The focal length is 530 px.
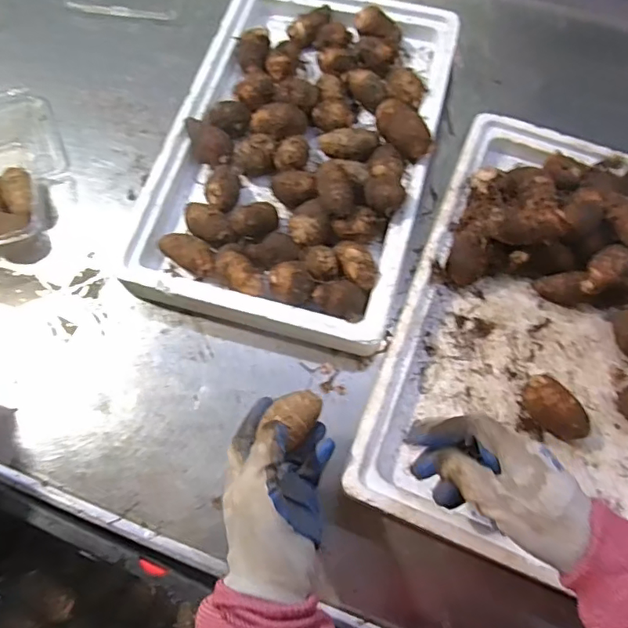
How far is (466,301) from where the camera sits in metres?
0.580

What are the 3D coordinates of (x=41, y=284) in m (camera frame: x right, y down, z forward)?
(-0.318, -0.034, 0.607)

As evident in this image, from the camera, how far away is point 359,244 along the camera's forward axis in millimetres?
568

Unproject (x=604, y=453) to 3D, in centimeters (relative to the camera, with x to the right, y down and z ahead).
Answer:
(28.5, 13.7, 52.7)

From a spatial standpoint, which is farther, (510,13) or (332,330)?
(510,13)

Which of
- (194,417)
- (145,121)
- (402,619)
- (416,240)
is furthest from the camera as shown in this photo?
(145,121)

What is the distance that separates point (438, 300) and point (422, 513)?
221mm

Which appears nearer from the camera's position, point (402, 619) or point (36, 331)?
point (402, 619)

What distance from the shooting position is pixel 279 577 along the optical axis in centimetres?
36.6

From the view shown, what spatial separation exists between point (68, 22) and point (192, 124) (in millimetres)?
329

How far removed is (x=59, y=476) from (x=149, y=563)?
0.437ft

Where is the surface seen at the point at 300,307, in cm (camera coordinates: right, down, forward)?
(-1.5, -0.7, 54.7)

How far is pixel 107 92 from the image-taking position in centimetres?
71.8

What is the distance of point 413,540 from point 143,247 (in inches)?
16.30

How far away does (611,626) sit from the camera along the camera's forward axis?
0.331 m

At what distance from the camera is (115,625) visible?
550 millimetres

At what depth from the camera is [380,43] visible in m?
0.677

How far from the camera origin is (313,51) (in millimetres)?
697

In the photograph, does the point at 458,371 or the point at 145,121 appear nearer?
the point at 458,371

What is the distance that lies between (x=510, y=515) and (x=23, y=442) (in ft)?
1.536

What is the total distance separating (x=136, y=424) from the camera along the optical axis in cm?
55.0

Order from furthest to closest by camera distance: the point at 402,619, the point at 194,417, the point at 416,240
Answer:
the point at 416,240 → the point at 194,417 → the point at 402,619

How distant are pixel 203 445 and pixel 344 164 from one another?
0.336m
